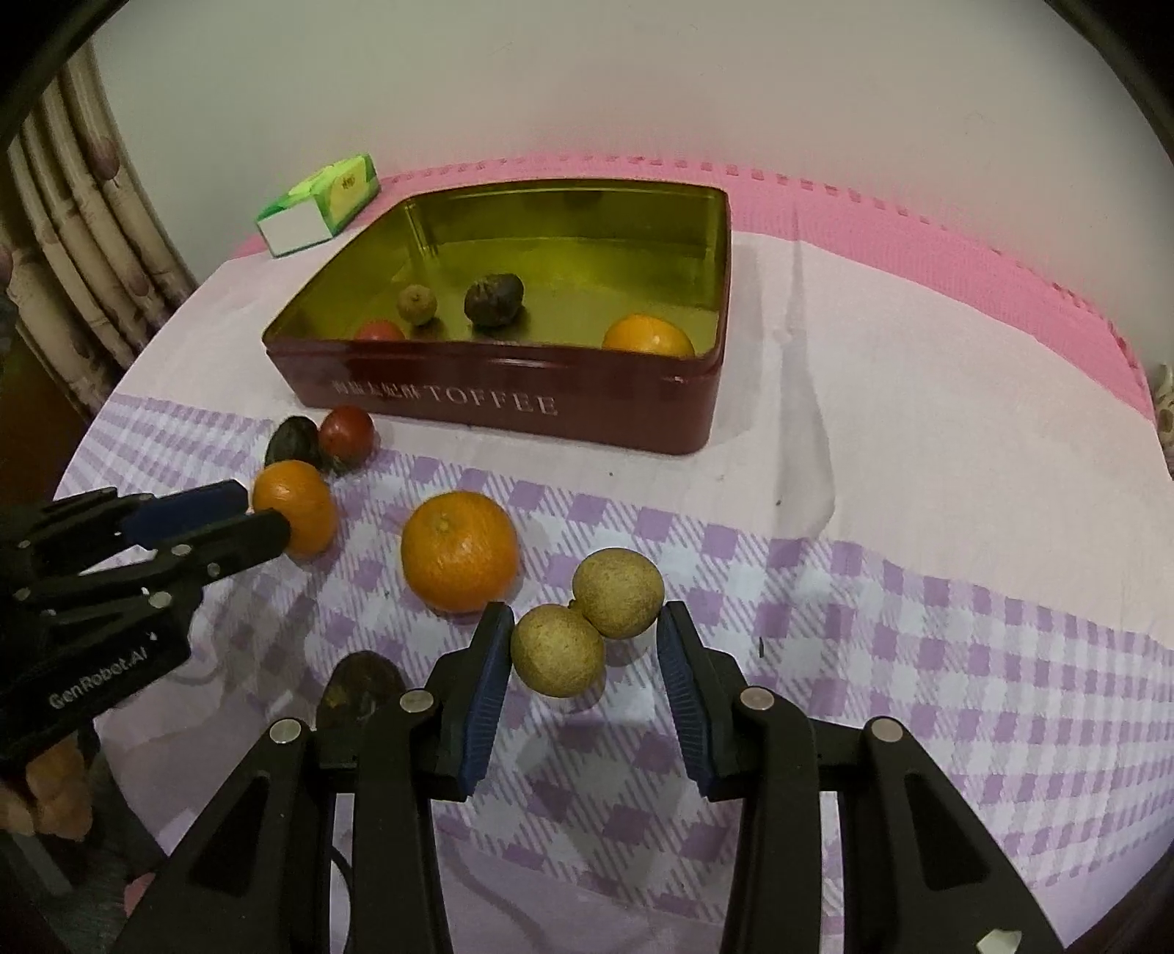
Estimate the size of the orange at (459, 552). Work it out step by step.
True size: about 4.1 cm
Edge pixels: (459, 491), (459, 613)
Size in the image = 613 - 491 = 122 px
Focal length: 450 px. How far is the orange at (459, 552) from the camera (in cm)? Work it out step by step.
Depth = focal length * true size / size in the image = 450 * 4.1 / 122 = 15.1 cm
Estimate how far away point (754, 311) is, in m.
0.229
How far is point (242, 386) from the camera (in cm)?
25.3
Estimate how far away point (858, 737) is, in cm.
6.6
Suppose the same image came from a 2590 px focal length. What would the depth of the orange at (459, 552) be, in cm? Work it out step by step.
Depth = focal length * true size / size in the image = 2590 * 4.1 / 122 = 87.0 cm
